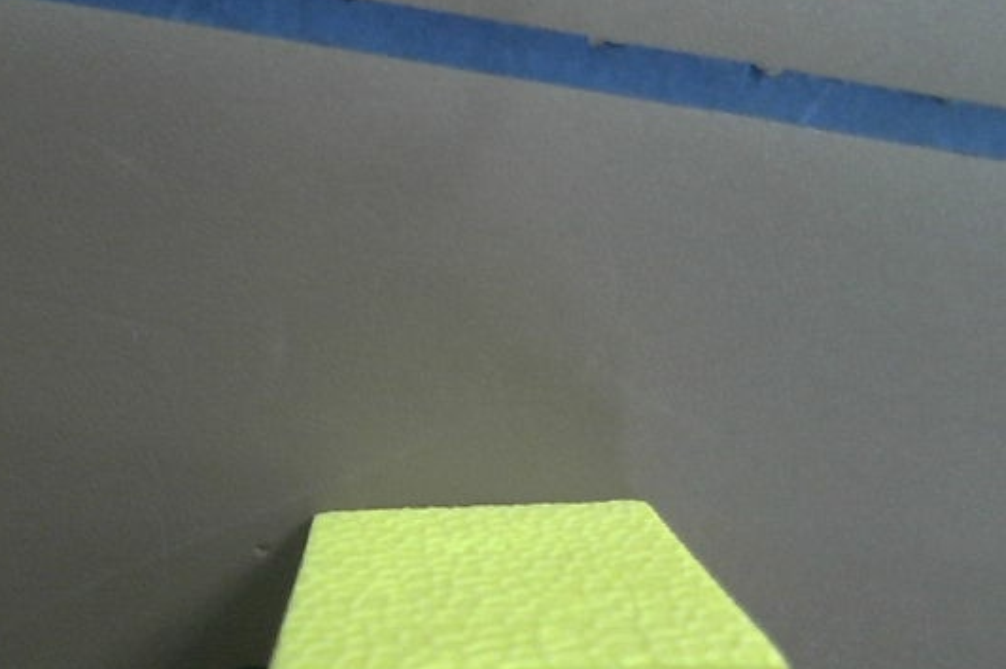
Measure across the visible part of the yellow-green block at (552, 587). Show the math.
Physical size ~ 6.0 cm
Edge pixels: (295, 587), (721, 587)
Size in the image = 721 - 295 = 426 px
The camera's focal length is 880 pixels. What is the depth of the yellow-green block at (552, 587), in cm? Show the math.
Depth = focal length * physical size / size in the image = 880 * 6.0 / 426 = 12.4 cm
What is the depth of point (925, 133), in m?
0.166
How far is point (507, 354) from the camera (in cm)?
16.2
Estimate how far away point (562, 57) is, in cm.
16.3
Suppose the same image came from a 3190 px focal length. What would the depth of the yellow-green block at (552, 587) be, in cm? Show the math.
Depth = focal length * physical size / size in the image = 3190 * 6.0 / 426 = 44.9 cm
